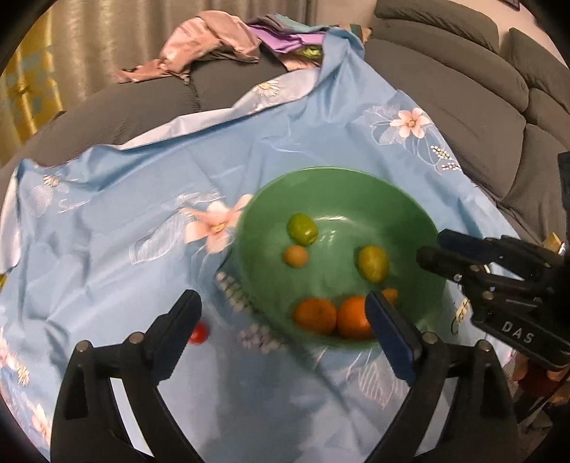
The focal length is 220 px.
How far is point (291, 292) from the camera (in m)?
0.233
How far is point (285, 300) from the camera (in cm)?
22.4
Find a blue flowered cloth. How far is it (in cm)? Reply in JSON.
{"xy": [143, 185], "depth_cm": 35.1}
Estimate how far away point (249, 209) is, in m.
0.208
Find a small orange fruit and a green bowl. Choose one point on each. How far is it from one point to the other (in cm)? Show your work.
Small orange fruit: pixel (295, 255), depth ≈ 24.7 cm
Green bowl: pixel (410, 214), depth ≈ 22.9 cm
Offset in the image plane ≈ 14.5 cm
Depth offset = 24.7 − 22.9 = 1.8 cm
Distance = √(offset in the image plane² + depth offset²) = √(14.5² + 1.8²) = 14.6 cm
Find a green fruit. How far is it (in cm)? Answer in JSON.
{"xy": [302, 229], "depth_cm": 26.1}
